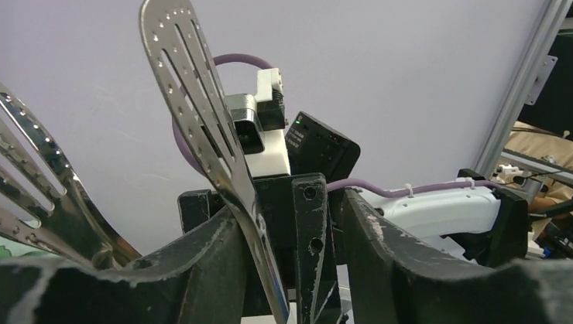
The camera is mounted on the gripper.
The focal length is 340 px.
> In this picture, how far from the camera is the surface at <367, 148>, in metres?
0.703 m
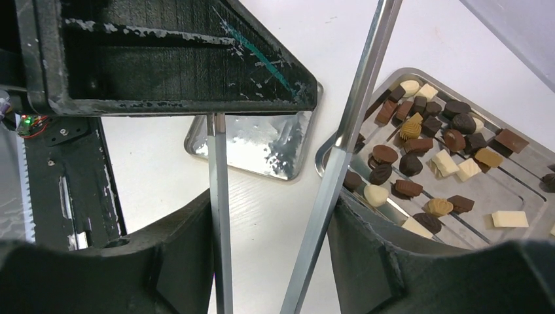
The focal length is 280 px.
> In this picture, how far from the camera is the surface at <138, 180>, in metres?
0.429 m
